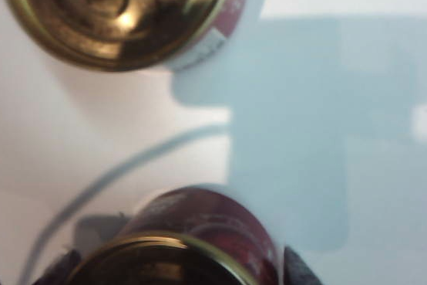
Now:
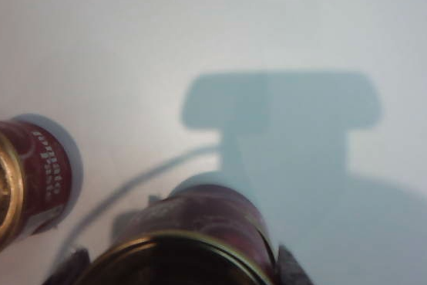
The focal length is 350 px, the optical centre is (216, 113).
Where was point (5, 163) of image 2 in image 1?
out of view
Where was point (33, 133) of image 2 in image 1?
out of view
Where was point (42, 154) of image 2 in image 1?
out of view
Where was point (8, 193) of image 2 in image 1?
out of view
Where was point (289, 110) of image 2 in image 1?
out of view
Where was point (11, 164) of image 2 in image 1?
out of view
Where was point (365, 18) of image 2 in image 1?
out of view
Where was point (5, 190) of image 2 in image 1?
out of view
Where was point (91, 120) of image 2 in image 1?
out of view
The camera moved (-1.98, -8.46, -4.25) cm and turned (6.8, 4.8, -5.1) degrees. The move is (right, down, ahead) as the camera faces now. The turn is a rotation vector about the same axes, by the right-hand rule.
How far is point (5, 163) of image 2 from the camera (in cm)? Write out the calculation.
Same point in image 1: out of view, so can't triangulate
Depth by eye ≈ 12.5 cm
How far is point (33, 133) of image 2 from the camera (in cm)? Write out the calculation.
Same point in image 1: out of view, so can't triangulate
Depth by eye ≈ 14.8 cm
